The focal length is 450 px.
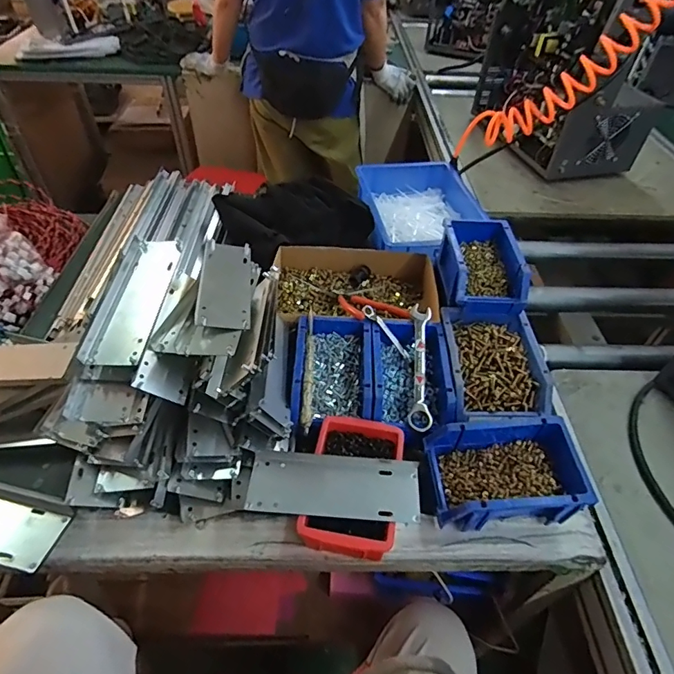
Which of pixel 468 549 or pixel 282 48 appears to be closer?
pixel 468 549

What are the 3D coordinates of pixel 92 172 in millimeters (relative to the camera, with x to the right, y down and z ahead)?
(-1179, -794, 2196)

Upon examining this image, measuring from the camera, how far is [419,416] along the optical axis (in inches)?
23.30

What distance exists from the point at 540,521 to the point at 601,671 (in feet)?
0.58

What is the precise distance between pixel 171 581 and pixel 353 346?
0.53 metres

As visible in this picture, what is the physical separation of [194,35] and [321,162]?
31.42 inches

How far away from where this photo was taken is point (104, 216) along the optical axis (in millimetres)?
897

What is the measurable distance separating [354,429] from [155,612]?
51.9 cm

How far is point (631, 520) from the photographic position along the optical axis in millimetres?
575

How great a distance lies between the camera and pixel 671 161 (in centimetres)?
126.1

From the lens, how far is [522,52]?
119.5 cm

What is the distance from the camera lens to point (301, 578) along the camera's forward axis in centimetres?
79.3

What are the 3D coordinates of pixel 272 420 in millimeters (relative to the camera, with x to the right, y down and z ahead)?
(-75, 98, 532)

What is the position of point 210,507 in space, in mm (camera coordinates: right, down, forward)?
(-143, 193, 513)

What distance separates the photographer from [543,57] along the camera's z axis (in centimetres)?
113.1

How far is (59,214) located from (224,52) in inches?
32.64

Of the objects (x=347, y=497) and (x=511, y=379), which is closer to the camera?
(x=347, y=497)

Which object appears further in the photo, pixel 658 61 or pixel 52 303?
pixel 658 61

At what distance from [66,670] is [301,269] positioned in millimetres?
597

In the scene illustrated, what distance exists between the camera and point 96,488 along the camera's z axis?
1.588 ft

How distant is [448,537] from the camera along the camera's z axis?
50.6 cm

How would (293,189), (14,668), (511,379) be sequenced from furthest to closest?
1. (293,189)
2. (511,379)
3. (14,668)

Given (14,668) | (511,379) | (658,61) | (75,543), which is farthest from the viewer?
(658,61)
